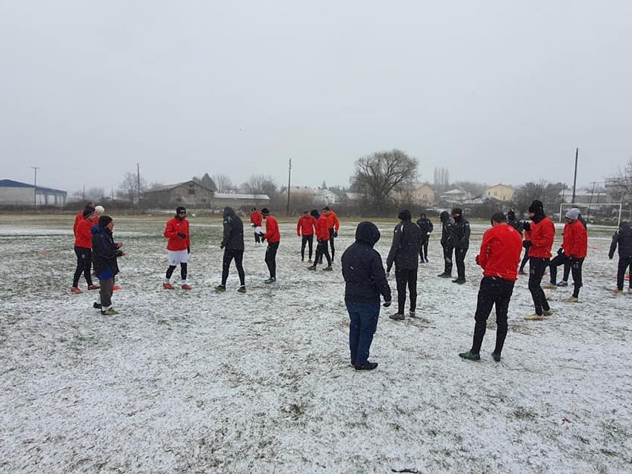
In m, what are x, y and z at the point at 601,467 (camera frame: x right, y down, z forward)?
(2.39, 1.93, 3.28)

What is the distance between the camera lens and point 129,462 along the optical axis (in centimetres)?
334

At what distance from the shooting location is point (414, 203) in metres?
74.0

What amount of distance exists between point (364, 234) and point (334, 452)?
8.08 feet

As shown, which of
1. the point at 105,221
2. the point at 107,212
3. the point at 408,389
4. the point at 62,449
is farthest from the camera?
the point at 107,212

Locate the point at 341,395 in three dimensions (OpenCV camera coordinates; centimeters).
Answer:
(29, 177, 446)

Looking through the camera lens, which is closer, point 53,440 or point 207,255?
point 53,440

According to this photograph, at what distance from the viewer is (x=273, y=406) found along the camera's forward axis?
422cm

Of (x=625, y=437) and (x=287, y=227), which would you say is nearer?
(x=625, y=437)

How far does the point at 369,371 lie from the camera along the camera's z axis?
5.07 m

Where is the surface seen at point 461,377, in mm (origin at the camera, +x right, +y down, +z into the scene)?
(1814, 1744, 4913)

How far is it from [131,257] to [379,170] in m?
59.6

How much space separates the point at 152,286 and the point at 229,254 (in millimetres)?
2325

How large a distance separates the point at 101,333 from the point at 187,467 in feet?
13.5

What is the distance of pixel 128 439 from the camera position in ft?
12.0

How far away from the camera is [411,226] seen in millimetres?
7213

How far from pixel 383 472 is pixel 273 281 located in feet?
25.0

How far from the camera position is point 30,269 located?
12.0 metres

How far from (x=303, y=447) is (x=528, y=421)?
2.27 metres

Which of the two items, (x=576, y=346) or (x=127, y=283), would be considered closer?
(x=576, y=346)

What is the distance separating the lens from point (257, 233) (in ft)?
40.2

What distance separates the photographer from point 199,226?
33.7 meters

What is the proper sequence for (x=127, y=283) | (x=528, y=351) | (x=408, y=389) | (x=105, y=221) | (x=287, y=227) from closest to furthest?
(x=408, y=389) < (x=528, y=351) < (x=105, y=221) < (x=127, y=283) < (x=287, y=227)
